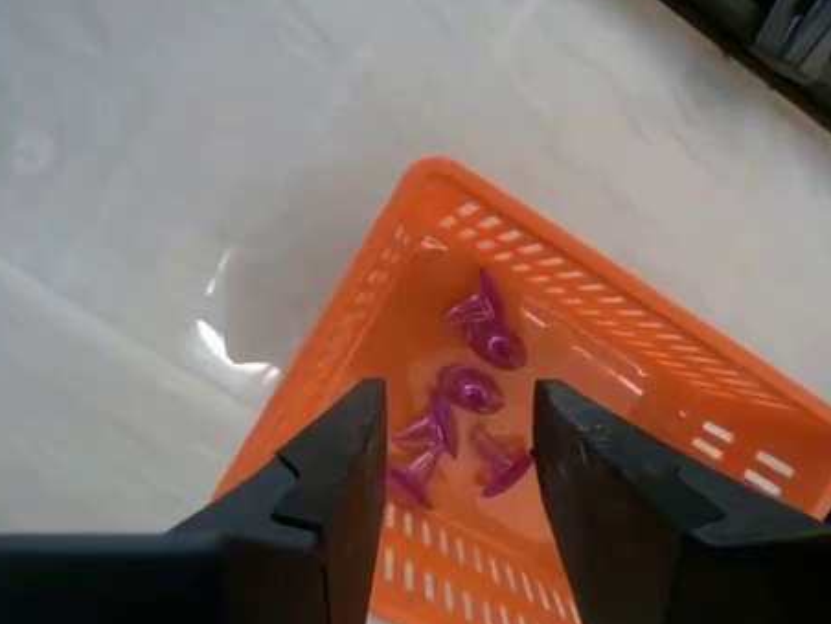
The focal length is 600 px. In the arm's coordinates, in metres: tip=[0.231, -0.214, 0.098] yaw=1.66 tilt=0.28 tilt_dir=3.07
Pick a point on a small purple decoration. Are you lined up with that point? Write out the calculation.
Small purple decoration: pixel (471, 389)
Where the gripper would land: (435, 341)
Error right in the image ~ 0.013 m
Error up in the image ~ -0.017 m
Image right, in the arm's axes = (cos(yaw), sin(yaw)) = (cos(1.66), sin(1.66)) = (-0.089, 0.996)
Image up, in the arm's axes = (-sin(yaw), cos(yaw)) = (-0.996, -0.089)
Move = error right * image right + error up * image up = 0.013 * (-0.089, 0.996) + (-0.017) * (-0.996, -0.089) = (0.016, 0.014) m
New position = tip + move = (0.231, -0.214) + (0.016, 0.014) = (0.247, -0.200) m
Length of the move = sqrt(0.016**2 + 0.014**2) = 0.021 m
Lined up (within 0.02 m)? 0.021 >= 0.02, so no
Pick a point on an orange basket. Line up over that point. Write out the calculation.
Orange basket: pixel (471, 584)
Where the gripper would land: (435, 341)
Error right in the image ~ 0.009 m
Error up in the image ~ -0.075 m
Image right, in the arm's axes = (cos(yaw), sin(yaw)) = (cos(1.66), sin(1.66)) = (-0.089, 0.996)
Image up, in the arm's axes = (-sin(yaw), cos(yaw)) = (-0.996, -0.089)
Move = error right * image right + error up * image up = 0.009 * (-0.089, 0.996) + (-0.075) * (-0.996, -0.089) = (0.074, 0.016) m
New position = tip + move = (0.231, -0.214) + (0.074, 0.016) = (0.305, -0.198) m
Length of the move = sqrt(0.074**2 + 0.016**2) = 0.076 m
Lined up already (within 0.02 m)? 0.076 >= 0.02, so no
